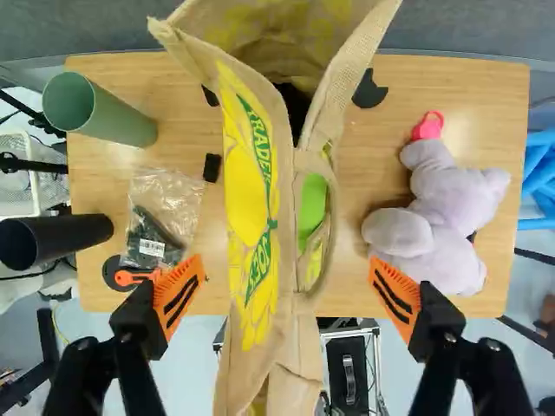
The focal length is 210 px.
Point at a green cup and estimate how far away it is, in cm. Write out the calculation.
Pixel: (78, 106)
Edge pixels: (87, 135), (112, 94)
Size in pixels = √((112 − 87)² + (135 − 94)²) = 48 px
Real size ≈ 7.7 cm
Distance = focal length × real size ÷ size in pixels = 210 × 7.7 ÷ 48 = 33.7 cm
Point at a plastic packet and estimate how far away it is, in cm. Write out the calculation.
Pixel: (165, 197)
Edge pixels: (151, 268), (169, 171)
Size in pixels = √((169 − 151)² + (268 − 171)²) = 99 px
Real size ≈ 22.8 cm
Distance = focal length × real size ÷ size in pixels = 210 × 22.8 ÷ 99 = 48.4 cm
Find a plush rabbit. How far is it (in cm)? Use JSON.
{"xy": [419, 237], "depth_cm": 32.3}
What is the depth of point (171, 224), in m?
0.476
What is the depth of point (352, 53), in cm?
16.7
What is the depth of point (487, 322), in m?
1.256
